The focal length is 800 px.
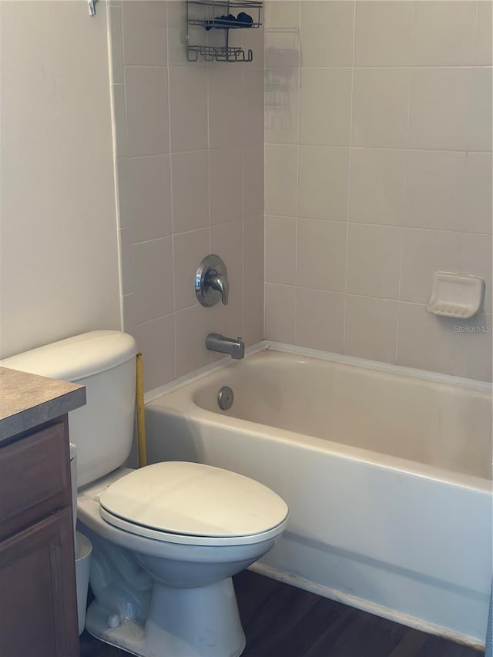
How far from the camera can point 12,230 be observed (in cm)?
194

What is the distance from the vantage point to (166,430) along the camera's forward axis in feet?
7.94

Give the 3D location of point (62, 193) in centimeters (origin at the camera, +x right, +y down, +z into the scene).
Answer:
(-47, -35, 207)

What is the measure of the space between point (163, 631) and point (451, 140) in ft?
5.35

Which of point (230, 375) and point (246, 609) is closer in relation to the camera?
point (246, 609)

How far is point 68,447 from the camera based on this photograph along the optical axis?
1.57 metres

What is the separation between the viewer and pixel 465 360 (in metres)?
2.56

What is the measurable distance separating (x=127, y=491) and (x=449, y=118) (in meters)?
1.45

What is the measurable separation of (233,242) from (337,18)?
793mm

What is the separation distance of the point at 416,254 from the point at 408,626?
1131 mm

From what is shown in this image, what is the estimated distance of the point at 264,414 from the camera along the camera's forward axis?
281cm

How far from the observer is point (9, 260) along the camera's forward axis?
1.94 m

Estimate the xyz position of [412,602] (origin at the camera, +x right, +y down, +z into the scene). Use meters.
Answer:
(0.45, 0.74, 2.16)

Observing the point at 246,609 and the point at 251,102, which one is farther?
the point at 251,102

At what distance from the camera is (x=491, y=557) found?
6.52 ft

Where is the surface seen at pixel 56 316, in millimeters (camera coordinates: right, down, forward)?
(-499, -30, 2113)

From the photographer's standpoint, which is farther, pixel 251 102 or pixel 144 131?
pixel 251 102

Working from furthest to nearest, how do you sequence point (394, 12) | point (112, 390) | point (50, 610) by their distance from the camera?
point (394, 12) → point (112, 390) → point (50, 610)

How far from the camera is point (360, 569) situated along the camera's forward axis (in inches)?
87.0

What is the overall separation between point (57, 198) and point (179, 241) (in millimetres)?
522

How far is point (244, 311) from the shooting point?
2871 millimetres

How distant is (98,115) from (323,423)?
1.29 m

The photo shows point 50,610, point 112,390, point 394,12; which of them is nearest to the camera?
point 50,610
